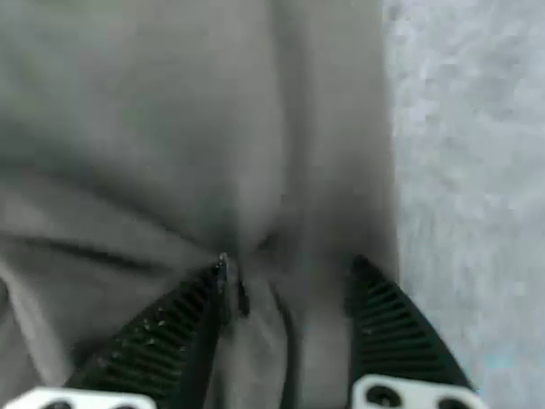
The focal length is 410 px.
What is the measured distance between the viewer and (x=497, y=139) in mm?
121

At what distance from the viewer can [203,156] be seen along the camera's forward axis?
0.371ft

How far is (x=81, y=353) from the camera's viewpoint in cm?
11.7

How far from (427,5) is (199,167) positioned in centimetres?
7.4

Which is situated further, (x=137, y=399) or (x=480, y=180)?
(x=480, y=180)

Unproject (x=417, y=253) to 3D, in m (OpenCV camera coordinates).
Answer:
(0.044, 0.015, 0.127)

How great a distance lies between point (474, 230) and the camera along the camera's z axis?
0.418ft

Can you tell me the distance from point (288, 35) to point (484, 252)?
87mm

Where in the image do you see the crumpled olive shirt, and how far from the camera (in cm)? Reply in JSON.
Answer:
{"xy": [158, 127], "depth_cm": 11.1}

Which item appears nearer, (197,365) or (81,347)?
(197,365)

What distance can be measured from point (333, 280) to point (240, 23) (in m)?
0.08

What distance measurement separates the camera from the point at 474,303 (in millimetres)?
133

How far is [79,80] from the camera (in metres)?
0.11

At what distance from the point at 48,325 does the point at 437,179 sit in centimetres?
12.0

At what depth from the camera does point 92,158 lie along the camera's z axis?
11.2 centimetres

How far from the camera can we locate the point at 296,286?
0.12 meters

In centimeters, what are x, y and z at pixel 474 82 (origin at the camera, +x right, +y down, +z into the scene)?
(5.5, -3.3, 11.6)

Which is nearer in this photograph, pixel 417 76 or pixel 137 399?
pixel 137 399
